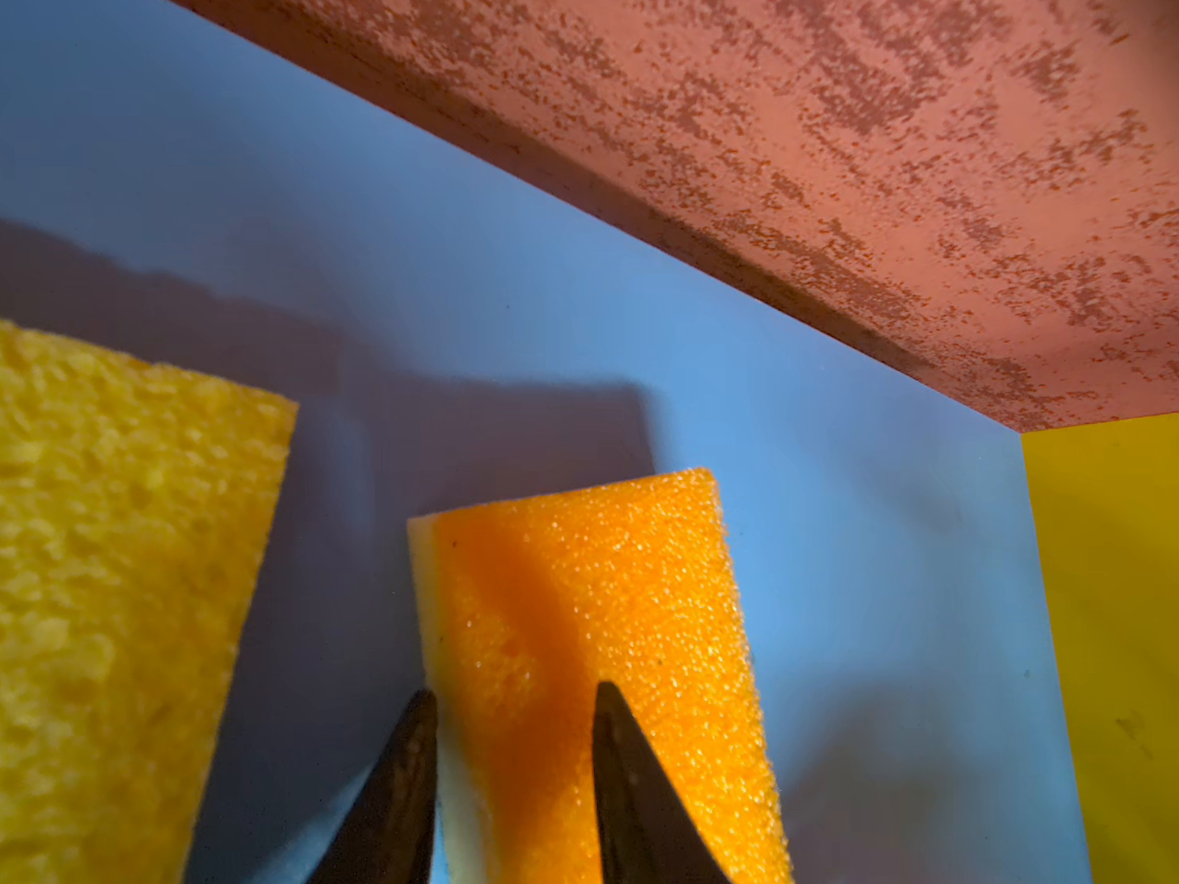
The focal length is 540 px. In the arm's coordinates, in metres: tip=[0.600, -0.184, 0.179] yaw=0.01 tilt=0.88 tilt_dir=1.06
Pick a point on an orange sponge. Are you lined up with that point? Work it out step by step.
Orange sponge: at (571, 589)
Where the gripper would land, going straight down: (517, 711)
Error right in the image ≈ 0.009 m
Error up in the image ≈ 0.020 m
Image right, in the arm's axes = (cos(yaw), sin(yaw)) = (cos(0.01), sin(0.01)) = (1.000, 0.010)
Image up, in the arm's axes = (-sin(yaw), cos(yaw)) = (-0.010, 1.000)
Move = error right × image right + error up × image up = 0.009 × (1.000, 0.010) + 0.020 × (-0.010, 1.000) = (0.009, 0.020) m
Goal = tip + move = (0.600, -0.184) + (0.009, 0.020) = (0.609, -0.164) m
Distance to move = √(0.009² + 0.020²) = 0.022 m
Lined up (within 0.02 m)? 0.022 ≥ 0.02, so no
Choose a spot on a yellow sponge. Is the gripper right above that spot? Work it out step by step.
Yellow sponge: at (23, 494)
Where the gripper would land, going straight down: (517, 711)
Error right in the image ≈ -0.073 m
Error up in the image ≈ 0.033 m
Image right, in the arm's axes = (cos(yaw), sin(yaw)) = (cos(0.01), sin(0.01)) = (1.000, 0.010)
Image up, in the arm's axes = (-sin(yaw), cos(yaw)) = (-0.010, 1.000)
Move = error right × image right + error up × image up = -0.073 × (1.000, 0.010) + 0.033 × (-0.010, 1.000) = (-0.073, 0.032) m
Goal = tip + move = (0.600, -0.184) + (-0.073, 0.032) = (0.527, -0.152) m
Distance to move = √((-0.073)² + 0.032²) = 0.080 m
Lined up (within 0.02 m)? 0.080 ≥ 0.02, so no
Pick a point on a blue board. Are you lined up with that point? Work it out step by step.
Blue board: at (33, 148)
Where the gripper would land, going straight down: (517, 711)
Error right in the image ≈ -0.084 m
Error up in the image ≈ 0.087 m
Image right, in the arm's axes = (cos(yaw), sin(yaw)) = (cos(0.01), sin(0.01)) = (1.000, 0.010)
Image up, in the arm's axes = (-sin(yaw), cos(yaw)) = (-0.010, 1.000)
Move = error right × image right + error up × image up = -0.084 × (1.000, 0.010) + 0.087 × (-0.010, 1.000) = (-0.085, 0.086) m
Goal = tip + move = (0.600, -0.184) + (-0.085, 0.086) = (0.515, -0.098) m
Distance to move = √((-0.085)² + 0.086²) = 0.121 m
Lined up (within 0.02 m)? 0.121 ≥ 0.02, so no
